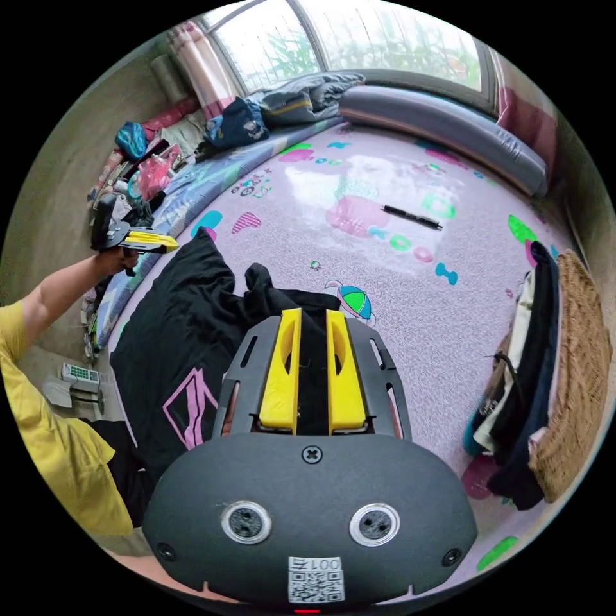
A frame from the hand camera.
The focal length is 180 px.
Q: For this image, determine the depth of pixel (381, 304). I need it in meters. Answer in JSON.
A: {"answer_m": 0.308}
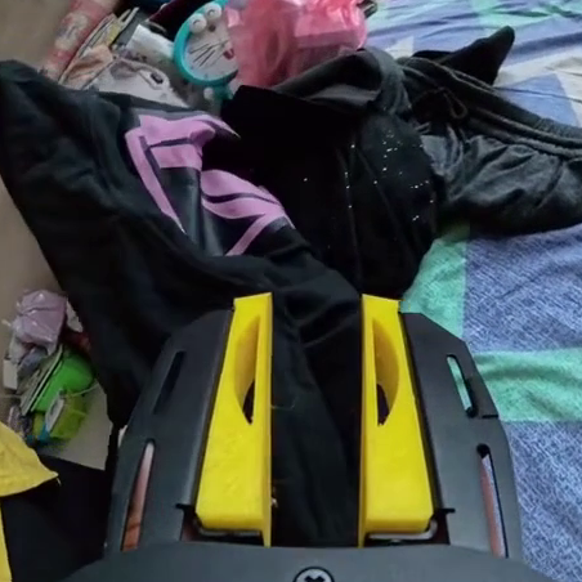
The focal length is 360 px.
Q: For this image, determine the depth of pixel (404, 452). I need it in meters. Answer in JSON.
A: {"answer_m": 0.067}
